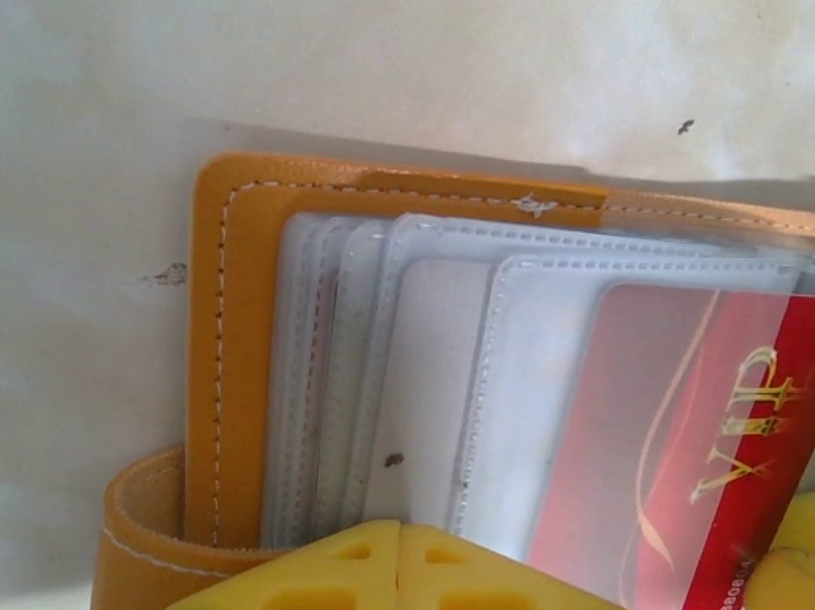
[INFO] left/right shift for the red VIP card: Right 1.9 inches.
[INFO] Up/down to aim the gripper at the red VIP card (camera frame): Up.
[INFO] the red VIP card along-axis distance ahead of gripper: 0.6 inches.
